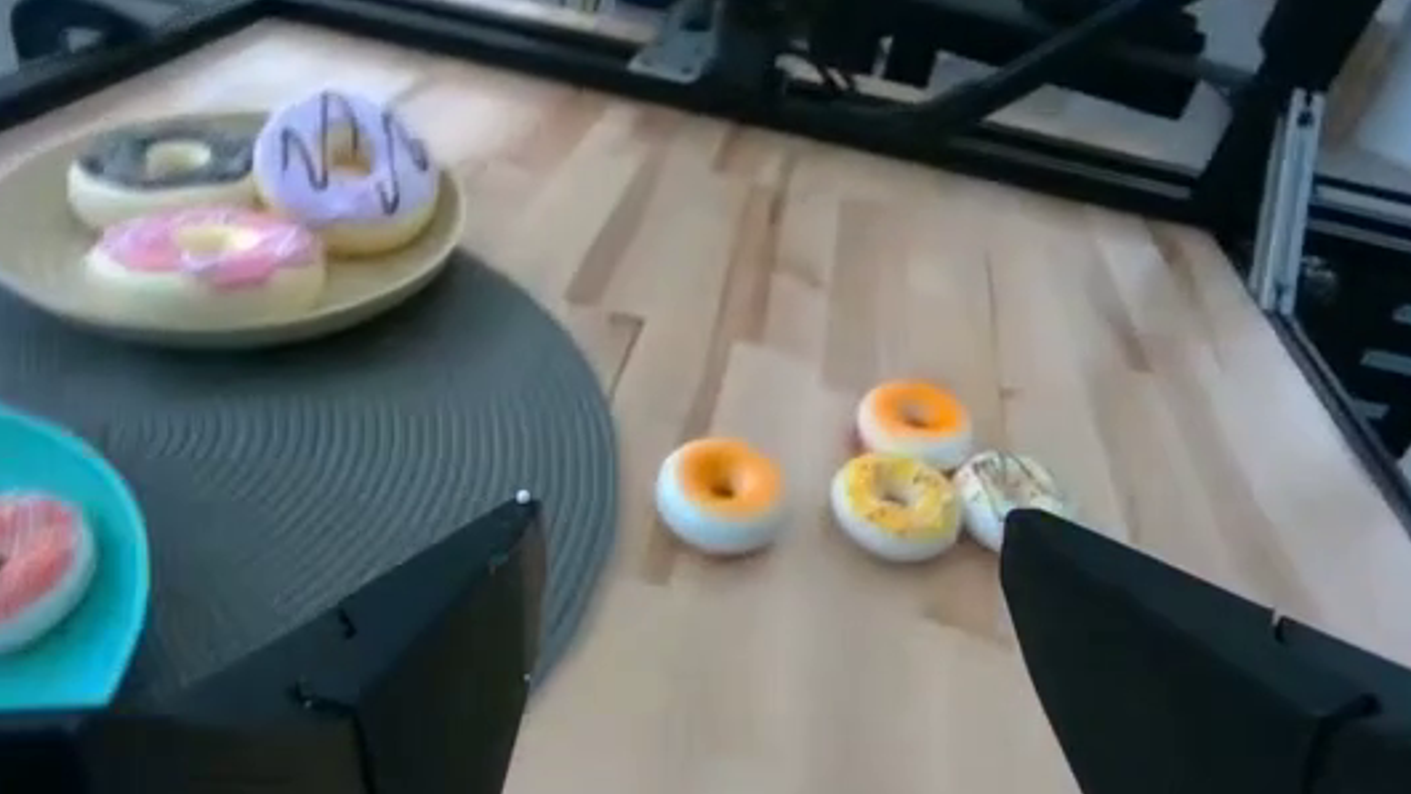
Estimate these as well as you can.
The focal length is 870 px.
- the tiny orange donut @ (917, 422) width (real): 46 mm
